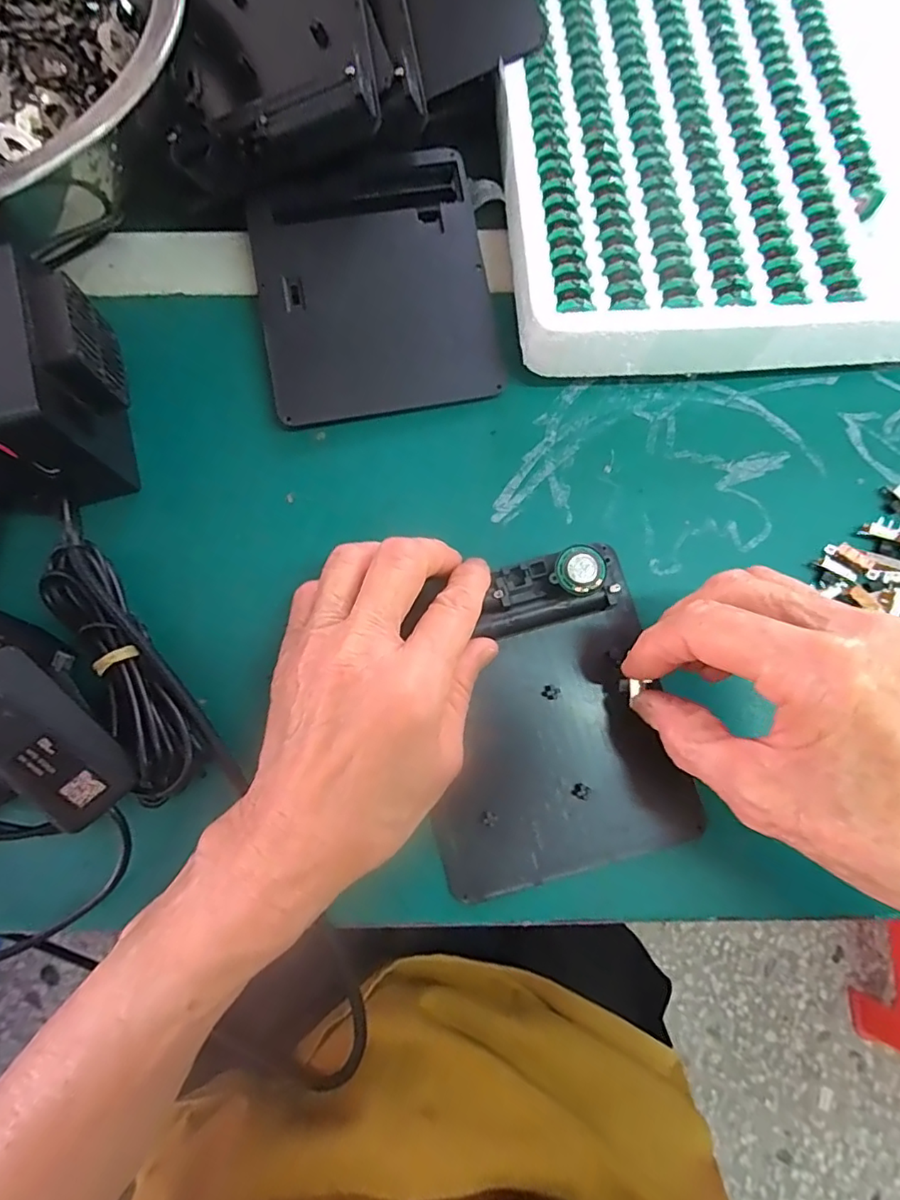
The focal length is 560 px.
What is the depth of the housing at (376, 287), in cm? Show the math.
Opposite edges: (355, 166), (396, 414)
True size ≈ 12.4 cm
Size in pixels = √((396 − 355)² + (414 − 166)²) = 251 px
Distance from the camera = focal length × true size ÷ size in pixels = 560 × 12.4 ÷ 251 = 27.7 cm
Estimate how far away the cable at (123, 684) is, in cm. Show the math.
Opposite edges: (55, 549), (183, 790)
True size ≈ 11.6 cm
Size in pixels = √((183 − 55)² + (790 − 549)²) = 273 px
Distance from the camera = focal length × true size ÷ size in pixels = 560 × 11.6 ÷ 273 = 23.8 cm
